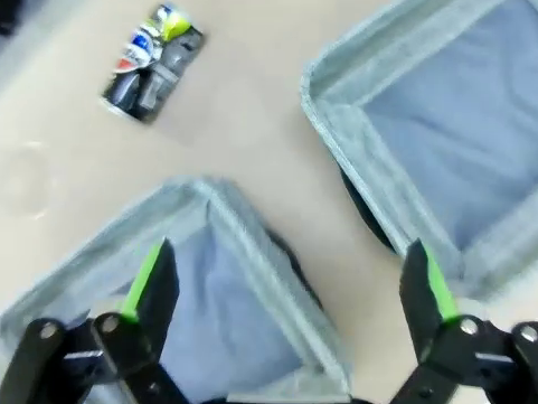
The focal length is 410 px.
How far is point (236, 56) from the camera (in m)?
0.38
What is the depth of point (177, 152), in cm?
38.3
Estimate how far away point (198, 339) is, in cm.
35.4
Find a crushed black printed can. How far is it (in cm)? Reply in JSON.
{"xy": [153, 58], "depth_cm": 34.9}
